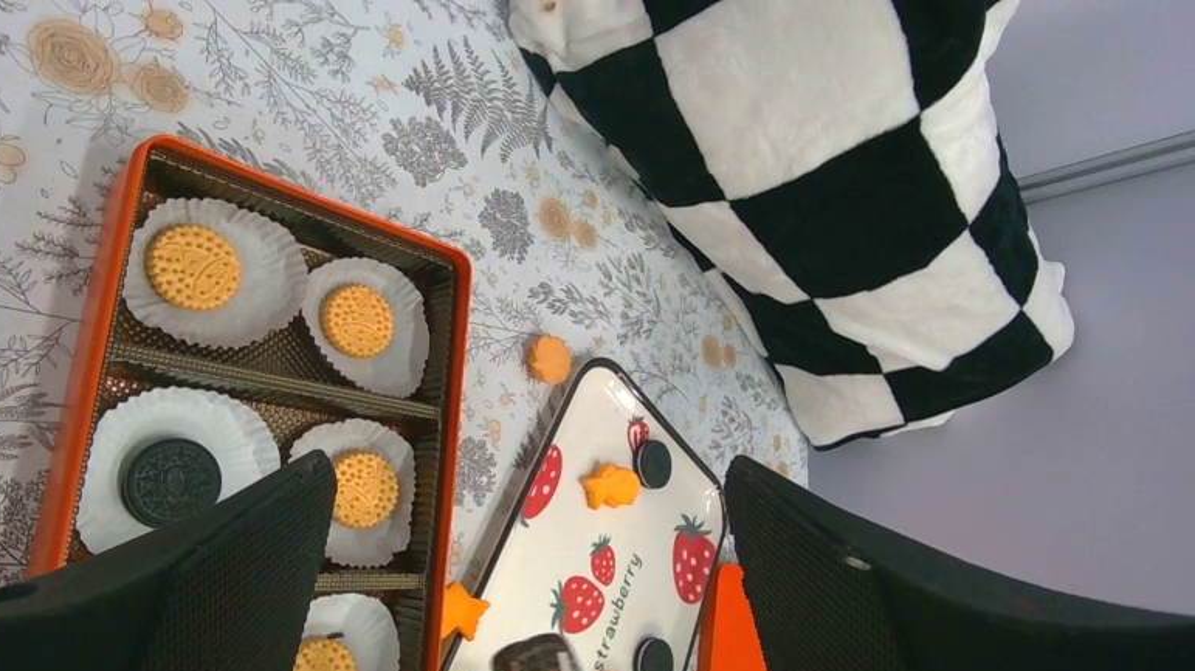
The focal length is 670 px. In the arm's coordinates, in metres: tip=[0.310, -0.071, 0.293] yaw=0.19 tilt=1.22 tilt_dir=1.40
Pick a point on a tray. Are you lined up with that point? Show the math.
Tray: pixel (275, 372)
Where the gripper would land, going straight down: (167, 490)
Offset right in the image ≈ 0.039 m
Offset up in the image ≈ 0.063 m
Image right, in the arm's axes = (cos(yaw), sin(yaw)) = (cos(0.19), sin(0.19)) = (0.982, 0.189)
Image up, in the arm's axes = (-sin(yaw), cos(yaw)) = (-0.189, 0.982)
Move = offset right · image right + offset up · image up = 0.039 · (0.982, 0.189) + 0.063 · (-0.189, 0.982) = (0.026, 0.069) m
Goal = tip + move = (0.310, -0.071) + (0.026, 0.069) = (0.336, -0.002) m
Distance to move = √(0.026² + 0.069²) = 0.074 m
Lined up (within 0.02 m)? 0.074 ≥ 0.02, so no
